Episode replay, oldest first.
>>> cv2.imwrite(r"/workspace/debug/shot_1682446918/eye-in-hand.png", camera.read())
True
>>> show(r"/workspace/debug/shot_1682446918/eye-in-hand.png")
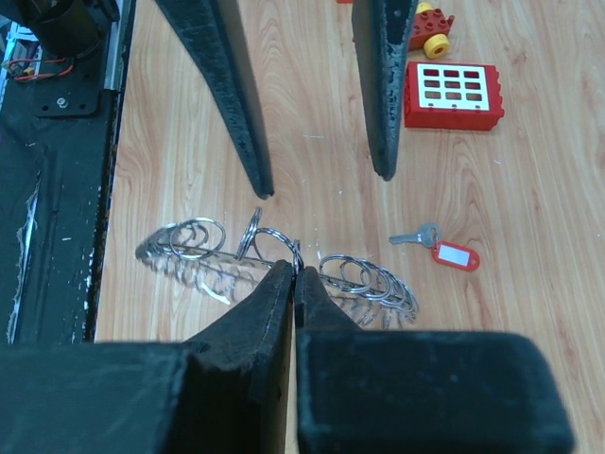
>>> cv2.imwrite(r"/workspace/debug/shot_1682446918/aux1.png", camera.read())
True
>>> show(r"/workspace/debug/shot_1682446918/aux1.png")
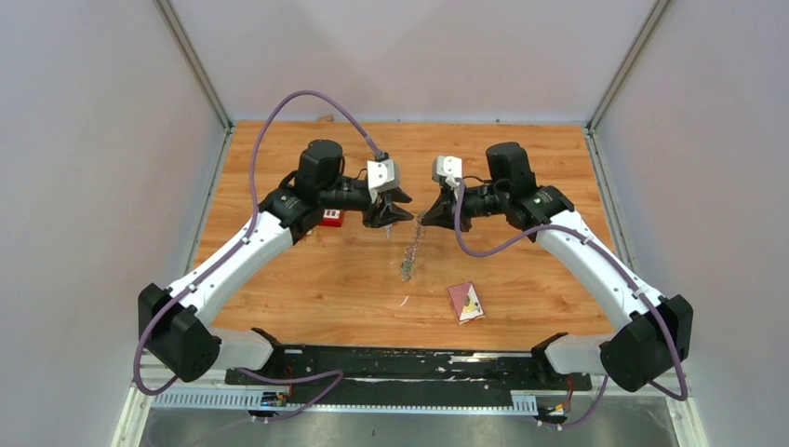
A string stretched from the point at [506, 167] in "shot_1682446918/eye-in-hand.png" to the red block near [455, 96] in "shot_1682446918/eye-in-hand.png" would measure 0.095 meters.
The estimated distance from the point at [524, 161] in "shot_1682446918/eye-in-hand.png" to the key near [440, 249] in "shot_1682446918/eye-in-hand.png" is 0.144 meters.
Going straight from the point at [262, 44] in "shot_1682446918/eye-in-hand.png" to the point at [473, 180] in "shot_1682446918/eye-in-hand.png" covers 0.289 meters.
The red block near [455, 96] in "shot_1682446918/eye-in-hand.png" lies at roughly 0.420 meters from the camera.
